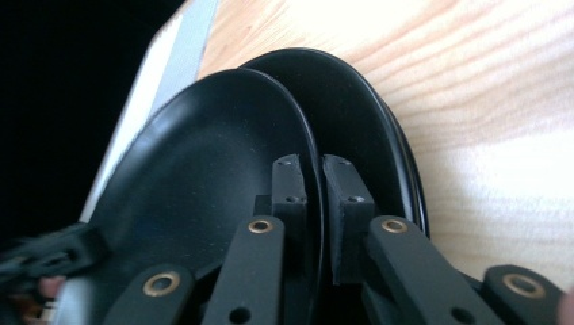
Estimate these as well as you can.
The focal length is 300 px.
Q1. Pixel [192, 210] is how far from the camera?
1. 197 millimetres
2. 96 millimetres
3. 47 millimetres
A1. 1

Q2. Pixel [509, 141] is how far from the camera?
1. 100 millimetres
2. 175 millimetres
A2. 1

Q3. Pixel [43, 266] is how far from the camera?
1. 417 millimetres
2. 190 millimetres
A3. 2

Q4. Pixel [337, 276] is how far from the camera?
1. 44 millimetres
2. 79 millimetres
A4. 2

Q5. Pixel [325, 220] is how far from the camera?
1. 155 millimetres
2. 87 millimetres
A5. 2

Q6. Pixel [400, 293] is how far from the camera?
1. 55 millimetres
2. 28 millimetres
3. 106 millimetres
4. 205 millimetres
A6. 1

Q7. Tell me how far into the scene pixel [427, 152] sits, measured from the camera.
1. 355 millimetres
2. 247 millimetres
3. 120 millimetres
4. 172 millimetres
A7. 3

